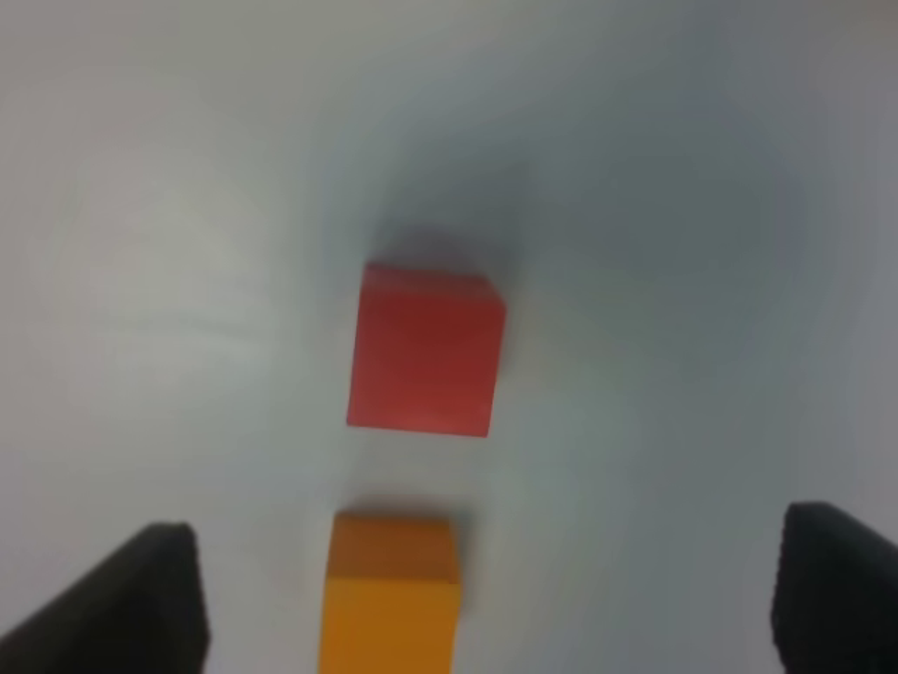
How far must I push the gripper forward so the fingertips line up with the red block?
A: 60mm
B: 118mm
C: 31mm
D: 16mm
B

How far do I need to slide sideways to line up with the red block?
Left: 6mm

